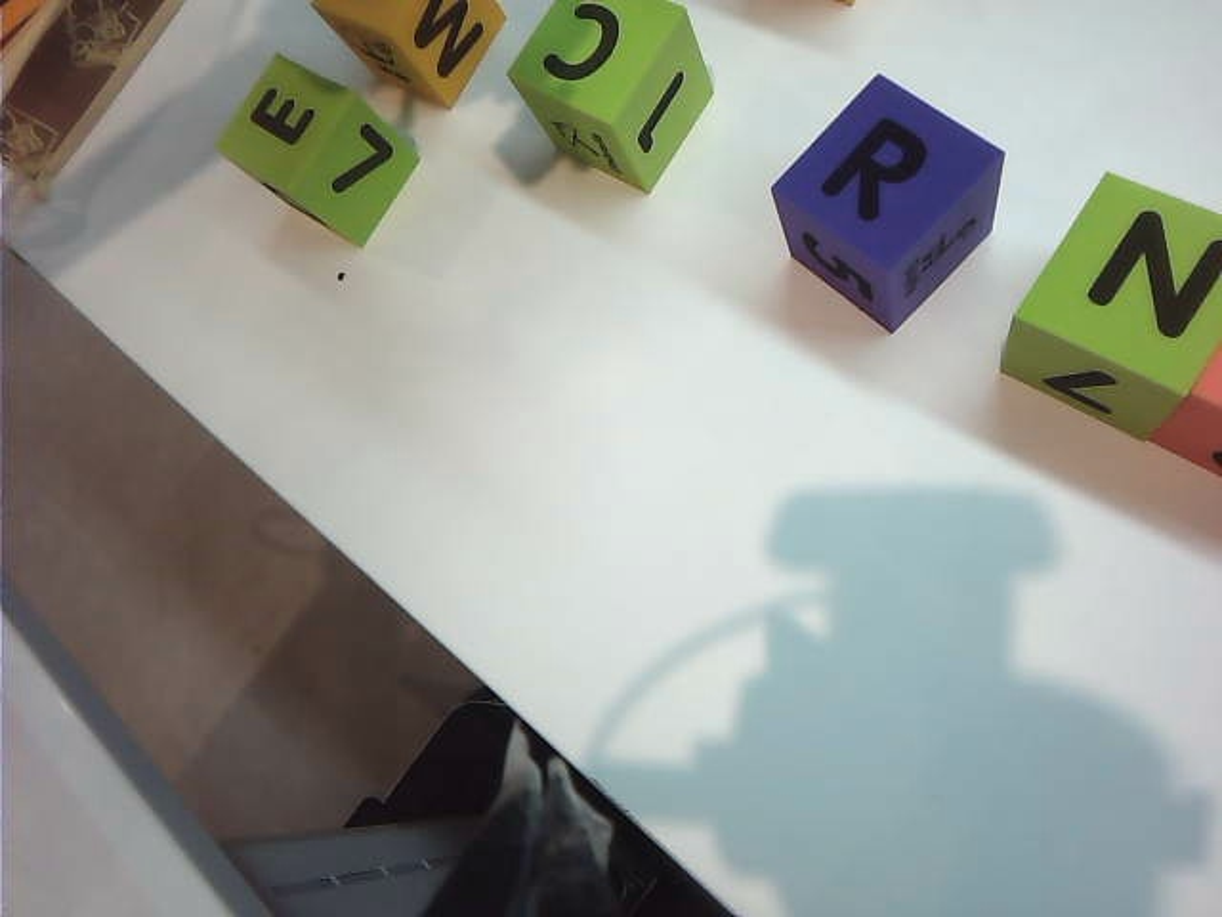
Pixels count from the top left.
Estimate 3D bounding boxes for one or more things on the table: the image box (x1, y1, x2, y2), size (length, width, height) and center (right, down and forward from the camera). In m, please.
1. purple letter block: [773, 76, 1004, 331], [0.054, 0.053, 0.050], [0.094, -0.081, 0.295] m
2. green letter block: [218, 55, 418, 245], [0.053, 0.051, 0.051], [-0.125, -0.131, 0.385] m

